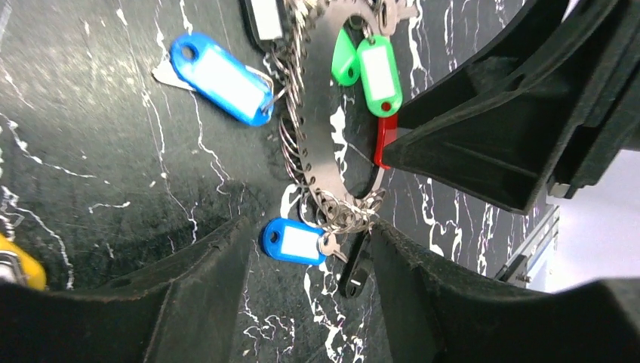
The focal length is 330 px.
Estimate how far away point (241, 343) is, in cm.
16.6
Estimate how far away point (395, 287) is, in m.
0.101
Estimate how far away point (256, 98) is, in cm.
14.7
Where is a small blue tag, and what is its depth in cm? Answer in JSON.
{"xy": [294, 242], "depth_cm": 17.7}
